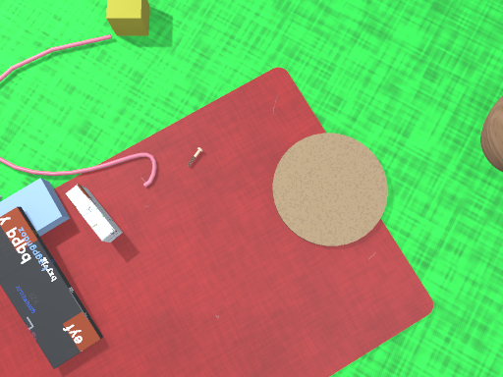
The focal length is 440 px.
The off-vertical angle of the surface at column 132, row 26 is 0°.
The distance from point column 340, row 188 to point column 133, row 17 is 0.244 meters.
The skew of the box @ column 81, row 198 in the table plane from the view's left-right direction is 49°.
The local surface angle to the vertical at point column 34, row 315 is 81°.
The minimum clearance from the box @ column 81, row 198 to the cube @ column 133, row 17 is 0.153 meters.
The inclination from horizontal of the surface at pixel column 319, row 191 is 0°.
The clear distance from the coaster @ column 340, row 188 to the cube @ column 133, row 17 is 0.178 meters.
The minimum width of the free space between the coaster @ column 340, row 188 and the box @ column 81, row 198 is 0.139 meters.
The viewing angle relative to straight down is 10°.
